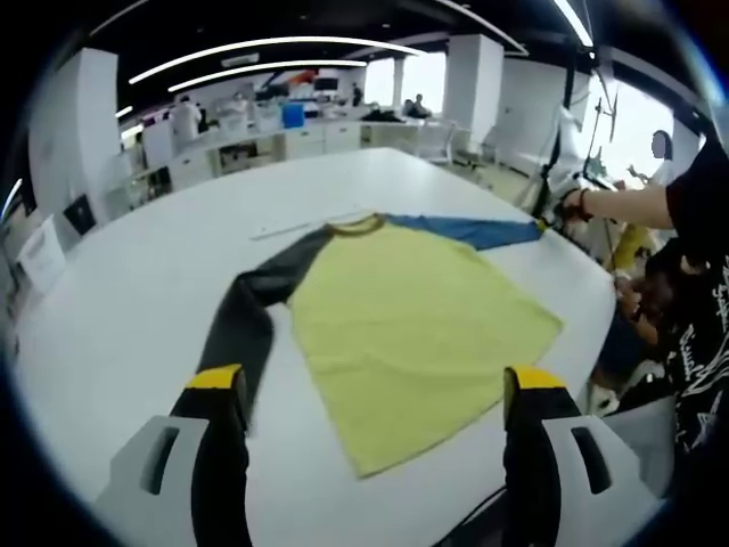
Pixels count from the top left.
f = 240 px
range to the spot at (x=550, y=354) = 0.3m.
the spot at (x=255, y=141) distance to camera = 3.7m.
excess range of the spot at (x=488, y=140) relative to the spot at (x=396, y=326) = 2.7m.
camera distance the spot at (x=458, y=91) minus the spot at (x=523, y=397) = 3.2m.
camera depth of the spot at (x=390, y=141) = 3.0m.
real distance the spot at (x=488, y=140) to the spot at (x=550, y=354) = 3.8m.
